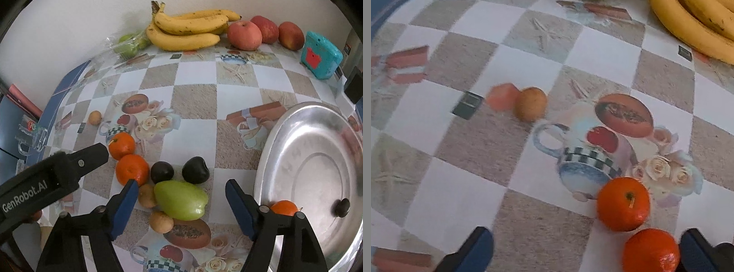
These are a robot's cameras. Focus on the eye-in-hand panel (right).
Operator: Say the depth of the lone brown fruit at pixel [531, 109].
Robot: Looks like 171 millimeters.
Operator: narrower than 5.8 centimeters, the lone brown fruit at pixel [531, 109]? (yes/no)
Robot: yes
